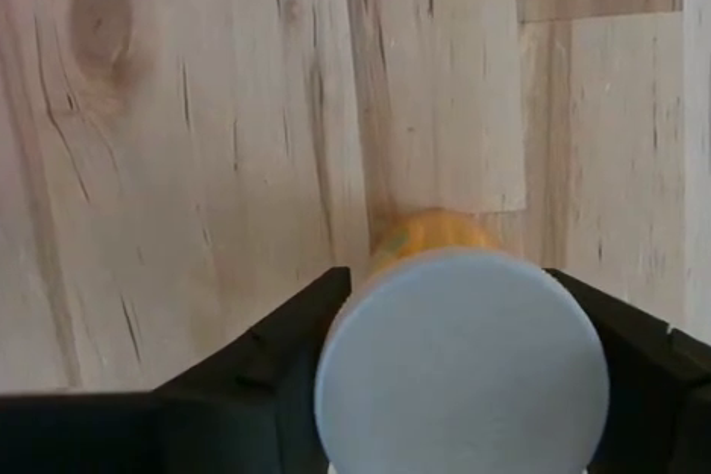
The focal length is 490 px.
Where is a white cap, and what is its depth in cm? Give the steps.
Pixel: (461, 382)
Opposite edges: (322, 361), (604, 361)
Size in pixels = 604 - 322 = 282 px
Physical size: about 4.1 cm
Distance from the camera = focal length * physical size / size in pixels = 490 * 4.1 / 282 = 7.1 cm
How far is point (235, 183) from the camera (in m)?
0.134
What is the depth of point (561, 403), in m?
0.071
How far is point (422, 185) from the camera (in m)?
0.134
